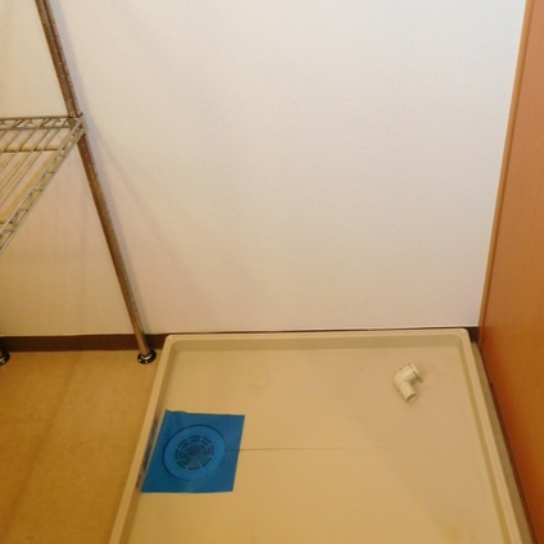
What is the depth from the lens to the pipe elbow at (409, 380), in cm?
147.7
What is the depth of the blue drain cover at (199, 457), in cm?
137.5
